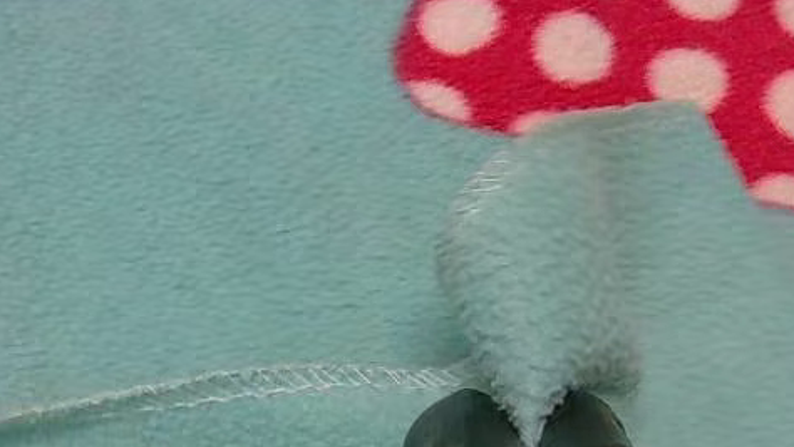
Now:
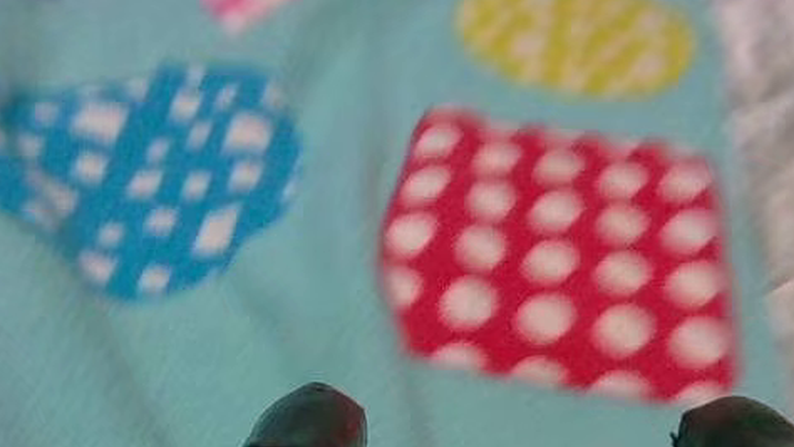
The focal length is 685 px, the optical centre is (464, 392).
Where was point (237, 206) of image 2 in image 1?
out of view
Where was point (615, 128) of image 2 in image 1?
out of view
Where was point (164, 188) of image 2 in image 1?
out of view
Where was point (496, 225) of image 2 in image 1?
out of view
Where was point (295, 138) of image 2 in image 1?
out of view
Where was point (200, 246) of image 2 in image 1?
out of view
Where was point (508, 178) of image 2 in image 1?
out of view
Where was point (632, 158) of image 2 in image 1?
out of view
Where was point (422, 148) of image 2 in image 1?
out of view
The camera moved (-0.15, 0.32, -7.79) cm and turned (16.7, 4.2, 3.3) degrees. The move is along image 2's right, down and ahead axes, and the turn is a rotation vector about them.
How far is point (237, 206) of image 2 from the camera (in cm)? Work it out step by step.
Same point in image 1: out of view, so can't triangulate
Depth by eye ~ 25.4 cm
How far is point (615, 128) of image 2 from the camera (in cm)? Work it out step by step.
Same point in image 1: out of view, so can't triangulate
Depth by eye ~ 32.2 cm
